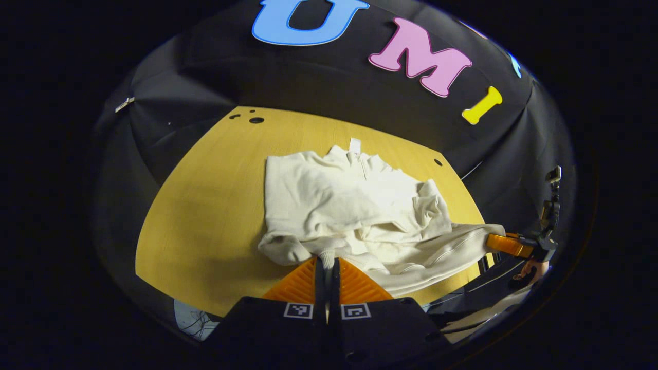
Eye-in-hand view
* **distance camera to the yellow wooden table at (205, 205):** 26.9 cm
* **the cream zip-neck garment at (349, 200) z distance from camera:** 32.1 cm
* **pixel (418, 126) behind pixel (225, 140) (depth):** 16.2 cm
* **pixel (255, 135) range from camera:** 45.1 cm
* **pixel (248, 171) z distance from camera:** 35.6 cm
